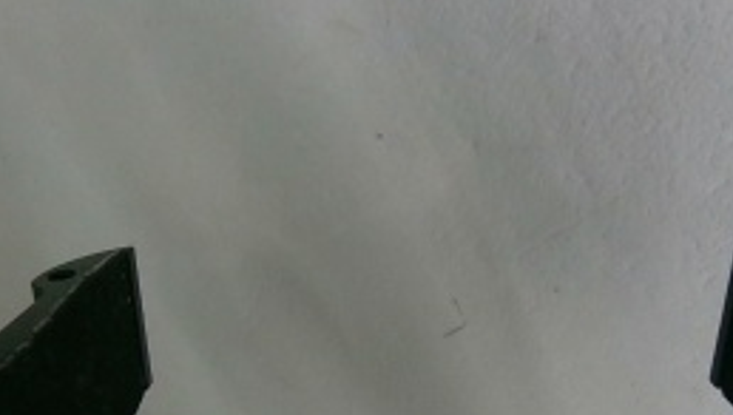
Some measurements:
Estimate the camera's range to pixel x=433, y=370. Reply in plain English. Relative to the camera, pixel x=433, y=370 sits at a depth of 13.7 centimeters.
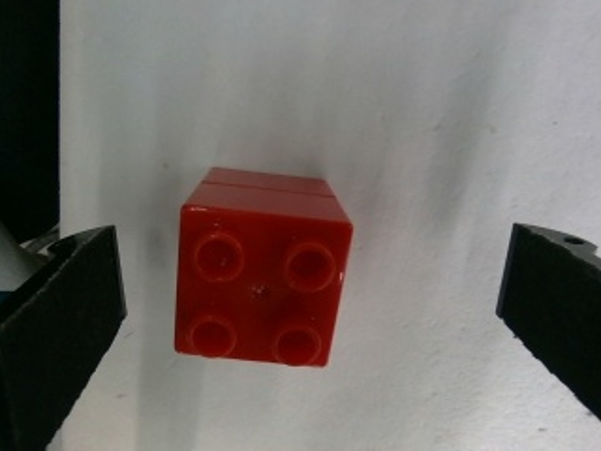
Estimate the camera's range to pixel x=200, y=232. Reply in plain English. Relative to the camera, pixel x=200, y=232 sits at a depth of 6.8 centimeters.
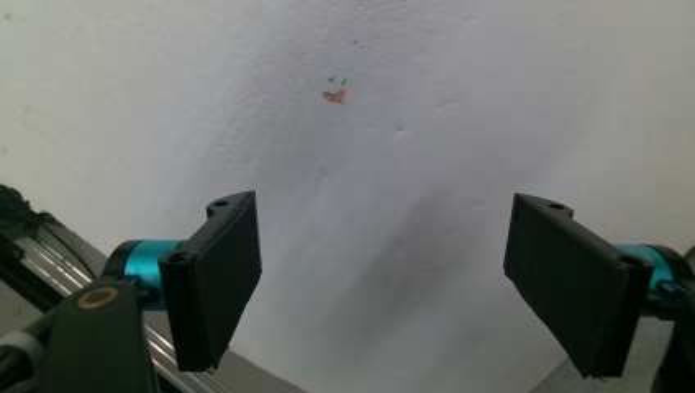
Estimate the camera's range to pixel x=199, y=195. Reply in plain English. Relative to the camera, pixel x=199, y=195 sits at a depth of 17.4 centimeters.
